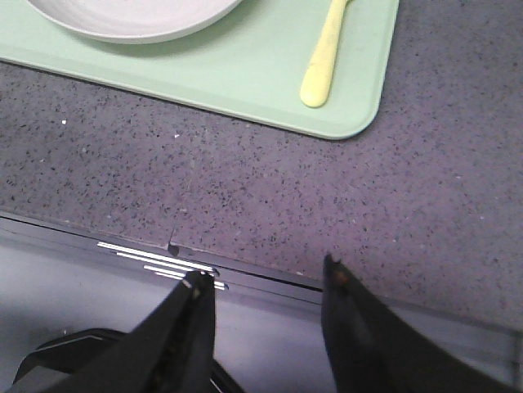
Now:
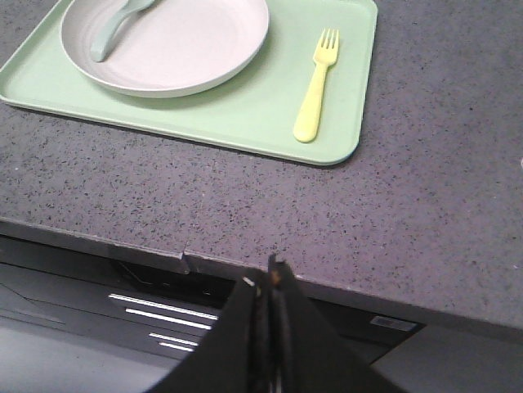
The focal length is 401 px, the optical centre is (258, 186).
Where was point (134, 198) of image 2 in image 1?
[109, 175]
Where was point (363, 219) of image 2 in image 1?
[375, 207]
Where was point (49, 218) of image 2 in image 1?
[12, 198]
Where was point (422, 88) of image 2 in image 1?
[459, 33]
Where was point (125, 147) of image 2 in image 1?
[96, 108]
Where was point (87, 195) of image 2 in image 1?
[53, 170]
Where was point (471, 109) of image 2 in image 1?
[515, 64]
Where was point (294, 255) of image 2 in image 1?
[295, 248]
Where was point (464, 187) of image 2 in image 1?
[495, 167]
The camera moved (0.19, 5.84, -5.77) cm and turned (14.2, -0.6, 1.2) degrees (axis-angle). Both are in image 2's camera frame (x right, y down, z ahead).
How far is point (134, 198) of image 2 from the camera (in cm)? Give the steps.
In image 1: (109, 175)
Lens distortion: small
Corrected for the turn = (109, 175) rotated by (-14.2, 0.6, -1.2) degrees = (111, 279)
Shift in y = 279 - 198 = 81 px
Pixels from centre = 279 - 186 = 93 px
Depth = (focal length * move down - pixels from centre * move ahead) / shift = (401 * 5.84 - 93 * (-5.77)) / 81 = (2341.84 - (-536.61)) / 81 = 2878.45 / 81 = 35.5 cm
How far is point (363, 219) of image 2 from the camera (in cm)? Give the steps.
In image 1: (375, 207)
Lens distortion: small
Corrected for the turn = (375, 207) rotated by (-14.2, 0.6, -1.2) degrees = (386, 308)
Shift in y = 308 - 219 = 89 px
Pixels from centre = 308 - 186 = 122 px
Depth = (focal length * move down - pixels from centre * move ahead) / shift = (401 * 5.84 - 122 * (-5.77)) / 89 = (2341.84 - (-703.94)) / 89 = 3045.78 / 89 = 34.2 cm
